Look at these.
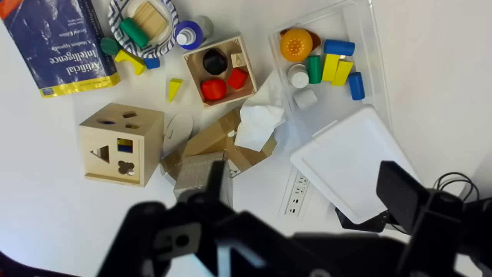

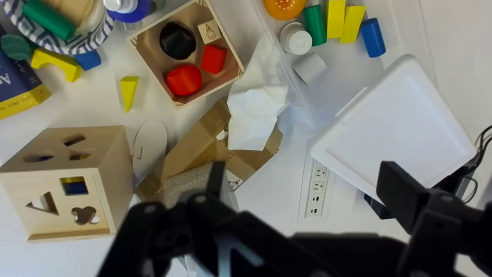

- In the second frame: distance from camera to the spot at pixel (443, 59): 22 inches
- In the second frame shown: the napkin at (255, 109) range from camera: 19 inches
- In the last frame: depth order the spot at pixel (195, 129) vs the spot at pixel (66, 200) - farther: the spot at pixel (195, 129)
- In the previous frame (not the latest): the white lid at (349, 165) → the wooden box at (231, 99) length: 12 inches
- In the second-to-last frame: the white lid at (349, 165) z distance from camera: 26 inches
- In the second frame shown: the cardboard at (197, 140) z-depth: 20 inches
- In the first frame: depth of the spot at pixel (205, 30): 22 inches
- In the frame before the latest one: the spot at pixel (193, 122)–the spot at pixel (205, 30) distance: 10 inches
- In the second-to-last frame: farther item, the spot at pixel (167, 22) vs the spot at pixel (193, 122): the spot at pixel (193, 122)
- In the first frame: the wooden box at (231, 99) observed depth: 26 inches
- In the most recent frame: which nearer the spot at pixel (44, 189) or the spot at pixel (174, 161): the spot at pixel (44, 189)
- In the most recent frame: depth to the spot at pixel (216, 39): 18 inches
